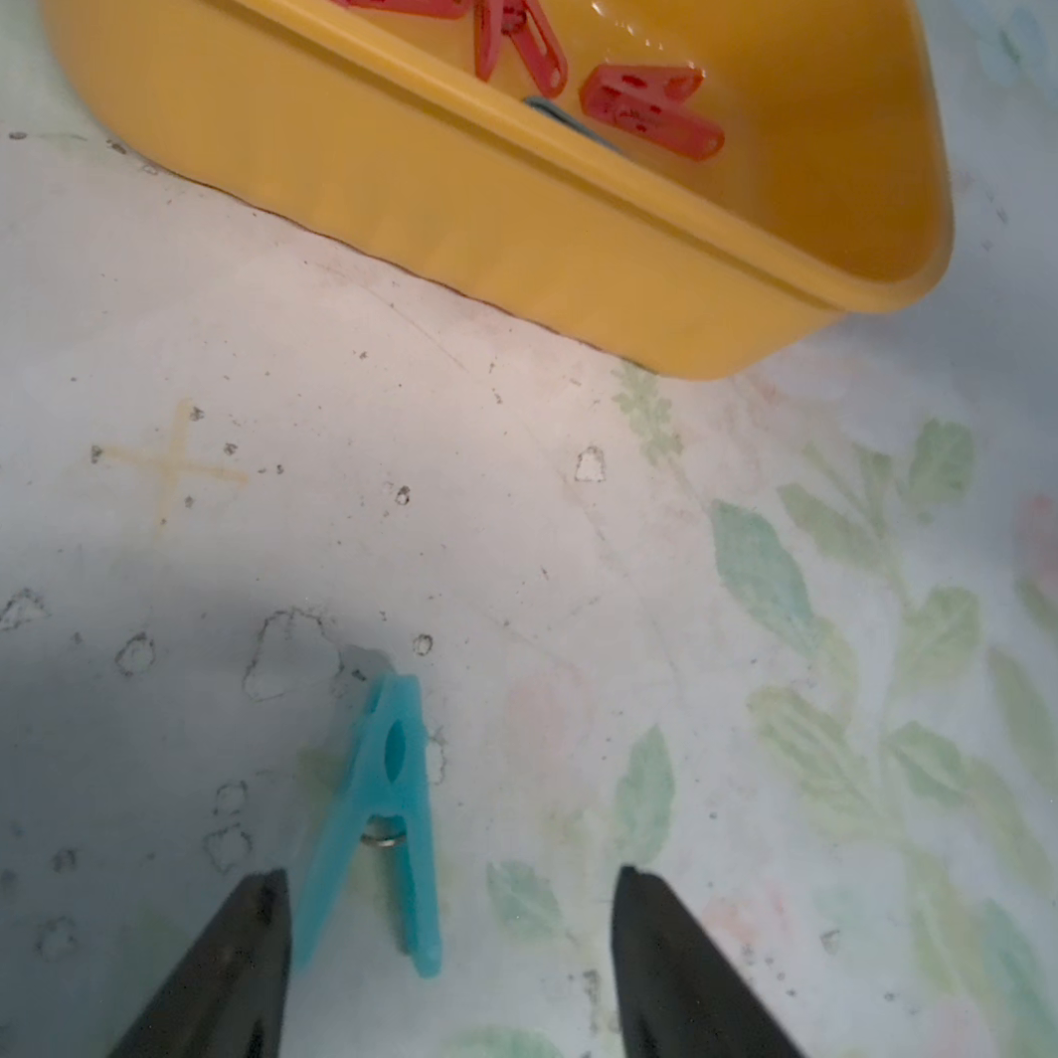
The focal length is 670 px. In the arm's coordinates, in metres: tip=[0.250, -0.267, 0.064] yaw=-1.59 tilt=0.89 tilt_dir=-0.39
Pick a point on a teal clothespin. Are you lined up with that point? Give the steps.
Teal clothespin: at (388, 791)
Where the gripper would land if it went straight down: (362, 845)
Gap right in the image ≈ 0.005 m
Gap up in the image ≈ 0.009 m
Image right, in the arm's axes = (cos(yaw), sin(yaw)) = (cos(-1.59), sin(-1.59)) = (-0.019, -1.000)
Image up, in the arm's axes = (-sin(yaw), cos(yaw)) = (1.000, -0.019)
Move = gap right × image right + gap up × image up = 0.005 × (-0.019, -1.000) + 0.009 × (1.000, -0.019) = (0.009, -0.005) m
Target = tip + move = (0.250, -0.267) + (0.009, -0.005) = (0.259, -0.272) m
Distance to move = √(0.009² + (-0.005)²) = 0.010 m
Lined up (within 0.02 m)? 0.010 < 0.02, so yes
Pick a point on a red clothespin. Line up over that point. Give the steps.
Red clothespin: at (633, 98)
Where the gripper would land if it went straight down: (362, 845)
Gap right in the image ≈ 0.088 m
Gap up in the image ≈ 0.219 m
Image right, in the arm's axes = (cos(yaw), sin(yaw)) = (cos(-1.59), sin(-1.59)) = (-0.019, -1.000)
Image up, in the arm's axes = (-sin(yaw), cos(yaw)) = (1.000, -0.019)
Move = gap right × image right + gap up × image up = 0.088 × (-0.019, -1.000) + 0.219 × (1.000, -0.019) = (0.217, -0.092) m
Target = tip + move = (0.250, -0.267) + (0.217, -0.092) = (0.467, -0.359) m
Distance to move = √(0.217² + (-0.092)²) = 0.236 m
Lined up already (within 0.02 m)? 0.236 ≥ 0.02, so no
